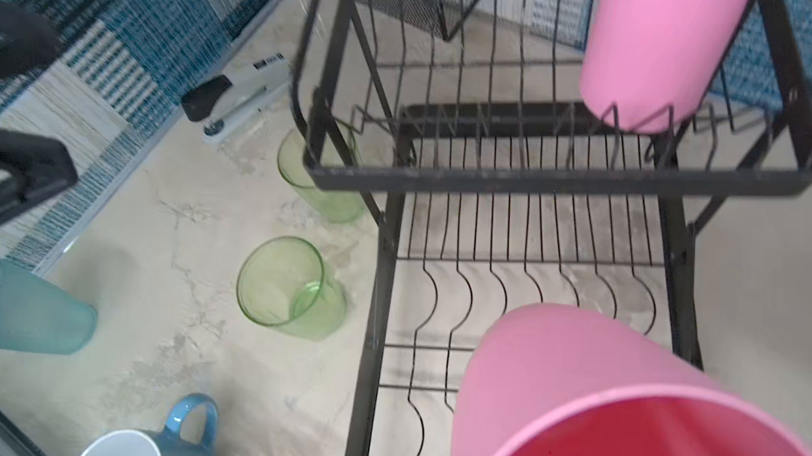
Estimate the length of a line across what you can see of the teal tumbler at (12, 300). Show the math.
Actual size ≈ 7.9 cm
Endpoints: (2, 348), (19, 267)
Apparent size = √((19 - 2)² + (348 - 267)²) = 83 px
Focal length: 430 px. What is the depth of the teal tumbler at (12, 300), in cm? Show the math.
Distance = focal length × actual size / apparent size = 430 × 7.9 / 83 = 40.9 cm
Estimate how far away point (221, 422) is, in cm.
45.0
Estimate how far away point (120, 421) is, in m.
0.461
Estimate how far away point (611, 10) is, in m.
0.241
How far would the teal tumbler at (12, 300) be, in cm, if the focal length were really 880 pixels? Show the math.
Distance = focal length × actual size / apparent size = 880 × 7.9 / 83 = 83.8 cm
